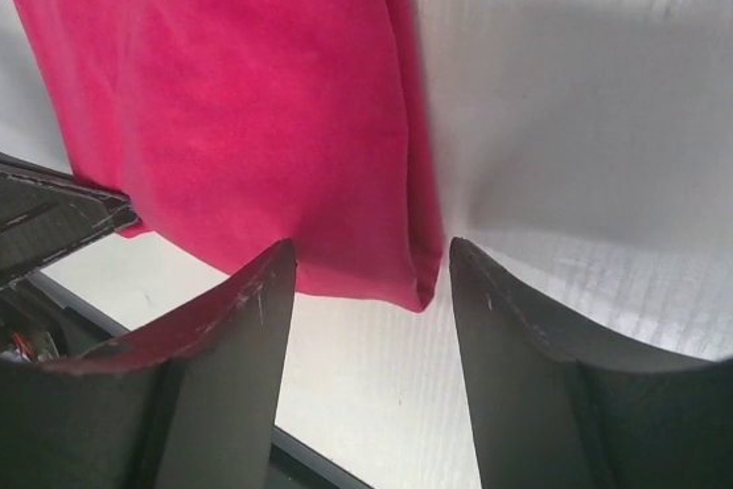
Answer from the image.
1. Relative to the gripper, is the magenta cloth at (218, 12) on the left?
yes
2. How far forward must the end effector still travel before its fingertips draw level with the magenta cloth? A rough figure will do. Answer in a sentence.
Projected onto the approach axis, the distance from the fingertips to the magenta cloth comes to 5 cm.
